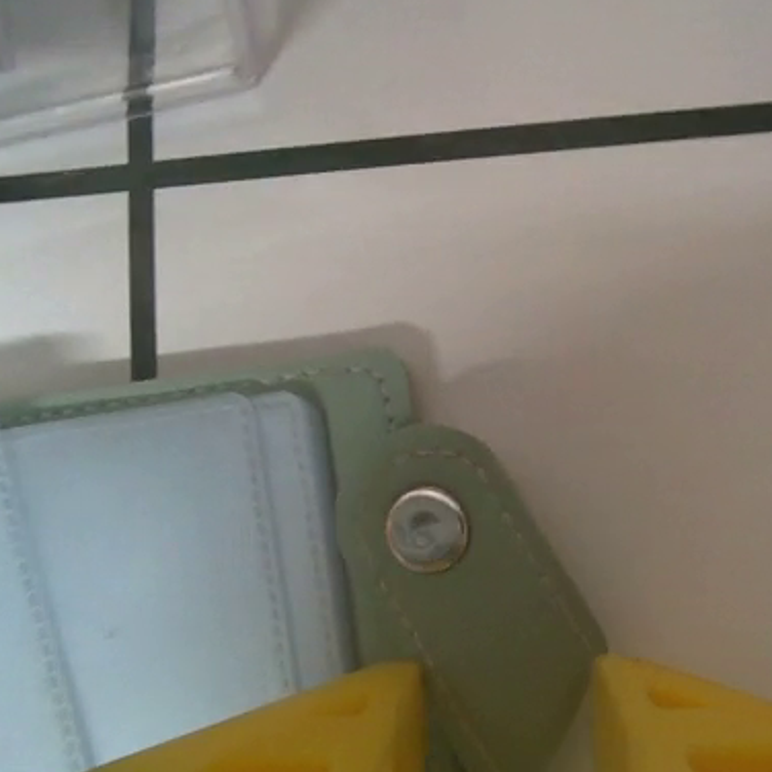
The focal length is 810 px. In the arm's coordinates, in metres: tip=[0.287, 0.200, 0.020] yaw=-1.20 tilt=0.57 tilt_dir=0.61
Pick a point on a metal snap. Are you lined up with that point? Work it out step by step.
Metal snap: at (423, 522)
Spot straight below the gripper: (513, 691)
Offset right in the image ≈ -0.010 m
Offset up in the image ≈ 0.021 m
Image right, in the arm's axes = (cos(yaw), sin(yaw)) = (cos(-1.20), sin(-1.20)) = (0.362, -0.932)
Image up, in the arm's axes = (-sin(yaw), cos(yaw)) = (0.932, 0.362)
Move = offset right * image right + offset up * image up = -0.010 * (0.362, -0.932) + 0.021 * (0.932, 0.362) = (0.016, 0.017) m
Goal = tip + move = (0.287, 0.200) + (0.016, 0.017) = (0.303, 0.217) m
Length of the move = sqrt(0.016^2 + 0.017^2) = 0.023 m
Lined up (within 0.02 m)? 0.023 >= 0.02, so no
